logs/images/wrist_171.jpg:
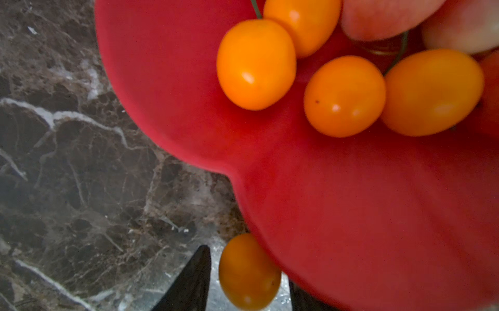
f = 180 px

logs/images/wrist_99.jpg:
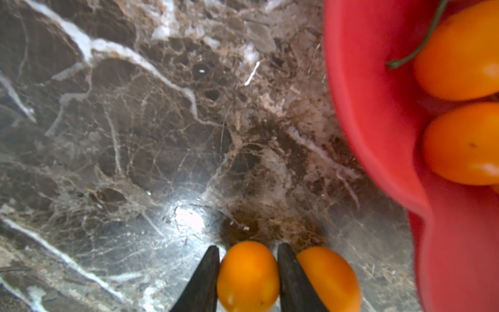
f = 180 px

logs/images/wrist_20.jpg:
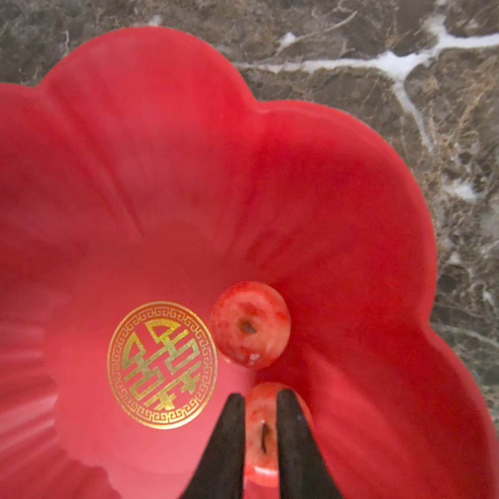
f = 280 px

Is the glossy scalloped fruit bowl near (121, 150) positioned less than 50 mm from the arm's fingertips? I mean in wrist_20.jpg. no
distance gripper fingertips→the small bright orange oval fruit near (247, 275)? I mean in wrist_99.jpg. Distance is 17 mm.
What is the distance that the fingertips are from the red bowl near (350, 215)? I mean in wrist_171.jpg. 55 mm in a straight line.
